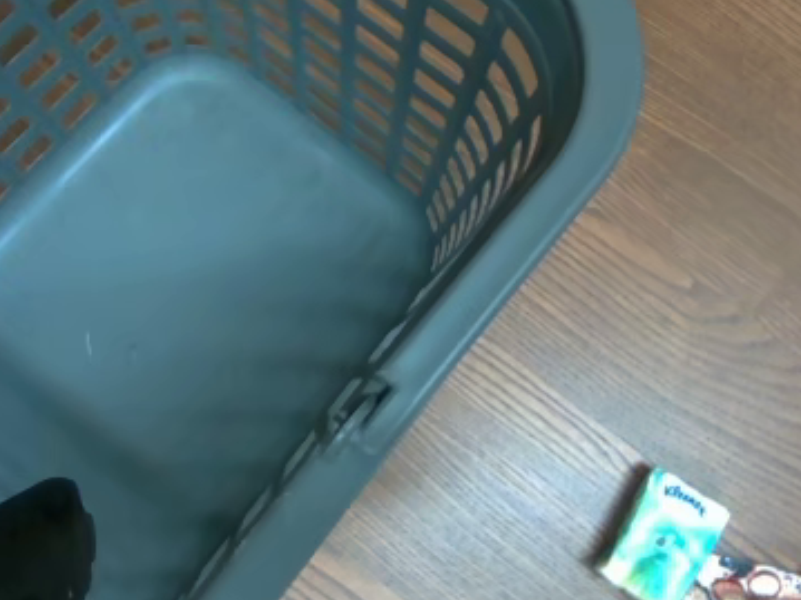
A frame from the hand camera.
Input: After mirroring the image left-to-right, is the soft white-and-green Kleenex tissue pack on the left or right side?
Output: Left
Input: To tow the soft white-and-green Kleenex tissue pack further from the centre of the photo, which side of it should the rope be tied to, left or right?
Output: Right
